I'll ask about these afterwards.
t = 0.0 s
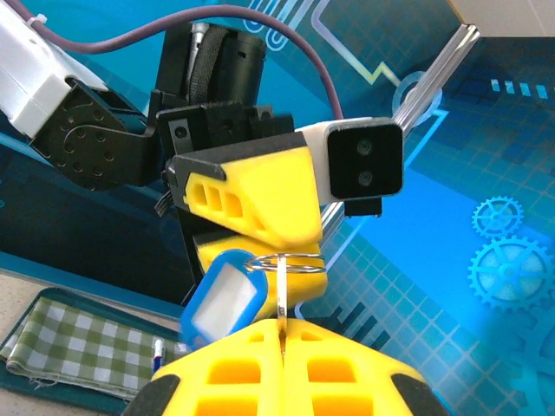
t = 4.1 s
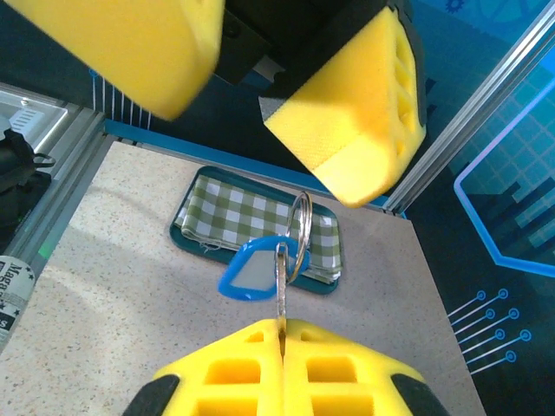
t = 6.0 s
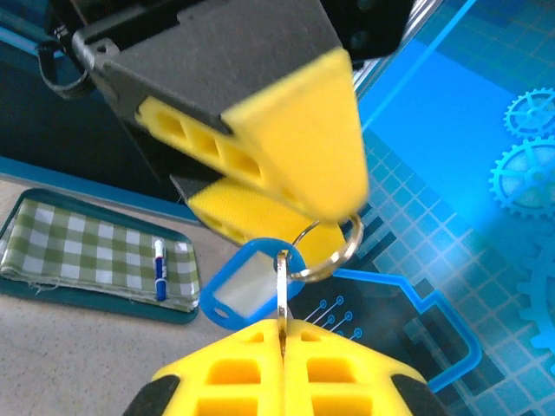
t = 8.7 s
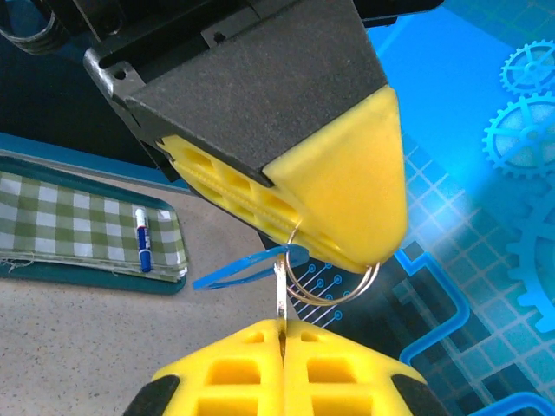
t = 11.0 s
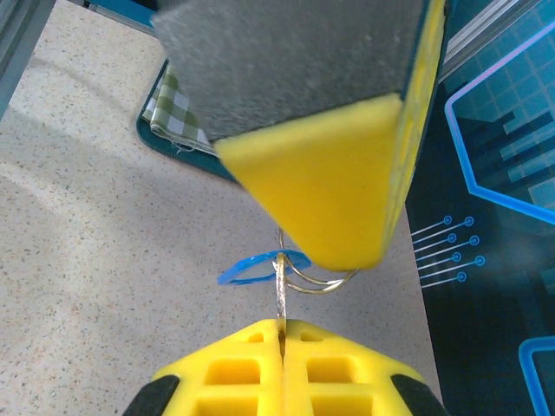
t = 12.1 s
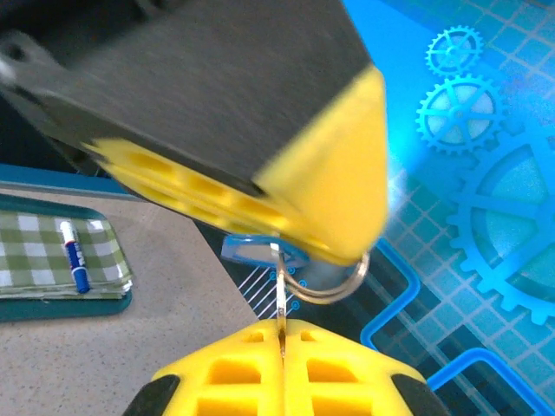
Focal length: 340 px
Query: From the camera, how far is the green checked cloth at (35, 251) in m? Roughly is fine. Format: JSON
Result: {"result_m": 0.47}
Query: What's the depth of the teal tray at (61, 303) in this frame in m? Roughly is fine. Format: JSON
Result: {"result_m": 0.44}
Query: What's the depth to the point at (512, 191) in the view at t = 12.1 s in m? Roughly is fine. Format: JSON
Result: {"result_m": 0.48}
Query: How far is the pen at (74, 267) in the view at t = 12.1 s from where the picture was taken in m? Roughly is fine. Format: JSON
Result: {"result_m": 0.48}
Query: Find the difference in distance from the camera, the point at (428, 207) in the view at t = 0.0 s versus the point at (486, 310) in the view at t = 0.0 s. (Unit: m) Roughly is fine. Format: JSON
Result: {"result_m": 0.16}
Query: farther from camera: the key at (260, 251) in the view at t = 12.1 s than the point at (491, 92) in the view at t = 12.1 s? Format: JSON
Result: {"result": false}
